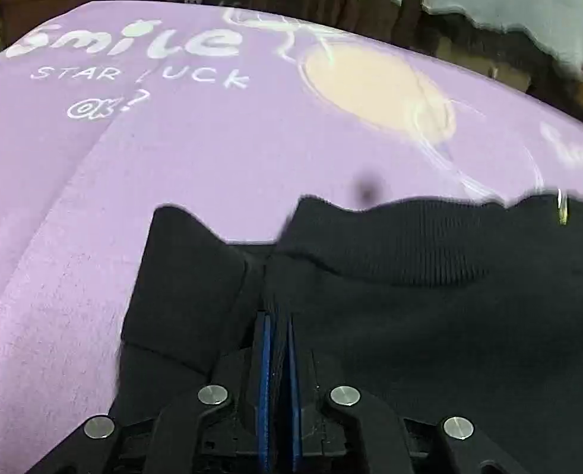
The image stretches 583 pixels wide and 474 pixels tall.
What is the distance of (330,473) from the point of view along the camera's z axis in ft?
0.208

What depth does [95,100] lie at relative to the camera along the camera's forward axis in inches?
8.66

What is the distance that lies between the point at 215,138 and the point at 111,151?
6.4 centimetres

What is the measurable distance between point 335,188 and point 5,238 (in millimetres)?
179

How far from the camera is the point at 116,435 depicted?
2.38 inches

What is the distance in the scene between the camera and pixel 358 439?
2.48 inches

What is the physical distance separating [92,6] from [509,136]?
19.82 inches

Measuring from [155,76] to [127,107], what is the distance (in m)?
0.048

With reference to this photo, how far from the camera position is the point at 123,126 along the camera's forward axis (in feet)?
0.673

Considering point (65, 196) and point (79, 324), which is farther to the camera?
point (65, 196)

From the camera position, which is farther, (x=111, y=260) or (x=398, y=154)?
(x=398, y=154)

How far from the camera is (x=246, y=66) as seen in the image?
11.16 inches

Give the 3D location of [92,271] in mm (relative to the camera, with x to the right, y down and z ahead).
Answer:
(-84, 15, 138)

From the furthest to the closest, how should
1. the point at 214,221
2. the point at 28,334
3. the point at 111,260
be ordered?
the point at 214,221, the point at 111,260, the point at 28,334

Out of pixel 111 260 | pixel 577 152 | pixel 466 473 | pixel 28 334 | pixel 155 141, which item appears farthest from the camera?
pixel 577 152

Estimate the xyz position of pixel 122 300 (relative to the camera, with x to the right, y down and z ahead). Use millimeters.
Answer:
(-67, 26, 134)

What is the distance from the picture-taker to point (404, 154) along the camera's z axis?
251 mm

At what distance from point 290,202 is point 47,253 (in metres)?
0.124

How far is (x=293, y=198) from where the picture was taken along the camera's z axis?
0.638 feet

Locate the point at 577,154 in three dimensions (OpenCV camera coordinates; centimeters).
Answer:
(38.7, -10.9, 37.3)

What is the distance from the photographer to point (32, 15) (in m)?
0.751

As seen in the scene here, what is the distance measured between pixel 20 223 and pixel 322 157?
177mm

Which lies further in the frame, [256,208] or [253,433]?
[256,208]
